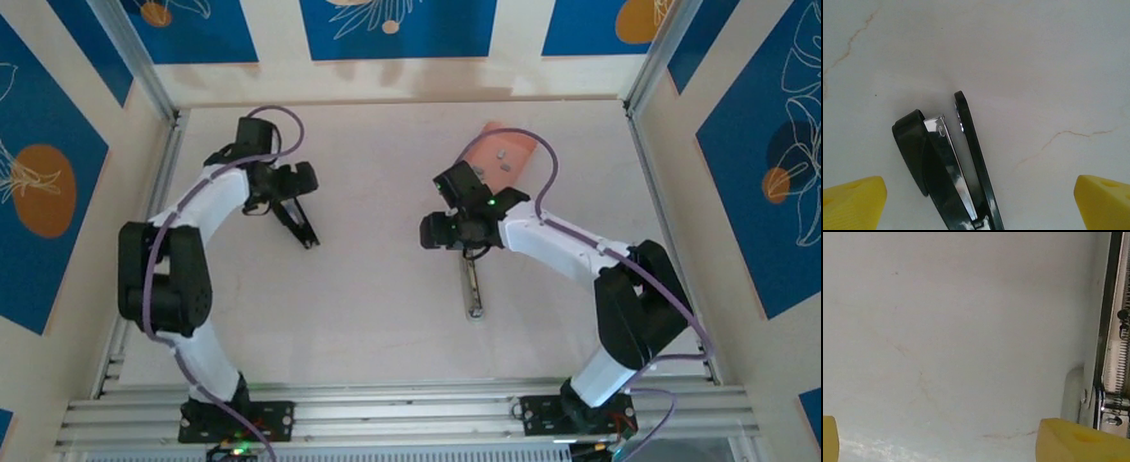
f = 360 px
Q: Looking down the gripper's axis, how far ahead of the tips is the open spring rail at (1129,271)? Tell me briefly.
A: Roughly 59 mm ahead of the tips.
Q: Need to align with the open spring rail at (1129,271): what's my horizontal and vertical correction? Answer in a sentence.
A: Shift it 74 mm to the right and 24 mm up.
